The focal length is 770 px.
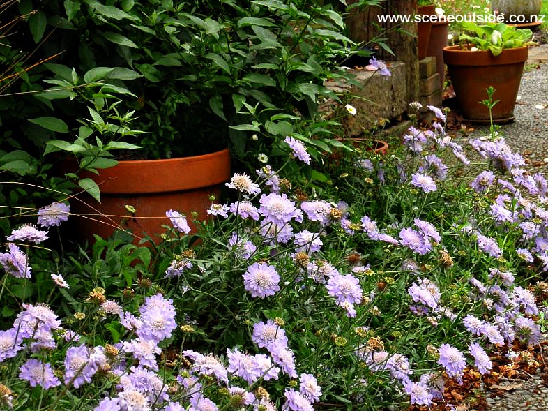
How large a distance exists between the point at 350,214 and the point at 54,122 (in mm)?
1297

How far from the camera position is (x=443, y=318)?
2499 mm

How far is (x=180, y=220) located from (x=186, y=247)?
257mm

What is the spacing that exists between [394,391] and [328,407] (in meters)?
0.21

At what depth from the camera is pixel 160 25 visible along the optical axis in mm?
2718

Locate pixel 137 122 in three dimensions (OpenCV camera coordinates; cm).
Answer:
(-50, -30, 279)

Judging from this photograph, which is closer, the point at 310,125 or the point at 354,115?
the point at 310,125

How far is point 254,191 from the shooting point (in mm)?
2242

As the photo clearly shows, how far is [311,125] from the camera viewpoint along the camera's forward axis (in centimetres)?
296

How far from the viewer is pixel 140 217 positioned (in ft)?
8.43

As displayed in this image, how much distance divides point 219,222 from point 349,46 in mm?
2251

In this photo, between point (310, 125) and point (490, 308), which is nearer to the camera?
point (490, 308)

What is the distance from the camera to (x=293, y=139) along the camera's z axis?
2.51 meters

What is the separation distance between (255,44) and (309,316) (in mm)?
1183

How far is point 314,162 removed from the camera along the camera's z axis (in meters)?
3.44

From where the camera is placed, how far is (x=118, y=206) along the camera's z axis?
261 centimetres

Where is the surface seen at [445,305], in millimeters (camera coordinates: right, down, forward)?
(550, 323, 2462)

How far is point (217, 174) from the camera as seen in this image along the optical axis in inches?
108

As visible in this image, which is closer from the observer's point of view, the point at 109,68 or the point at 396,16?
the point at 109,68

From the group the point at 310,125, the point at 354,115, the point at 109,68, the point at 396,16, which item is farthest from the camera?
the point at 396,16

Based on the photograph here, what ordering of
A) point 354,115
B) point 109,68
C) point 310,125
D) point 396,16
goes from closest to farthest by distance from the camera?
point 109,68 < point 310,125 < point 354,115 < point 396,16

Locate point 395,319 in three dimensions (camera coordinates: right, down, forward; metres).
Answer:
(0.39, 0.37, 2.48)

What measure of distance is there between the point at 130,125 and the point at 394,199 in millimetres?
1166
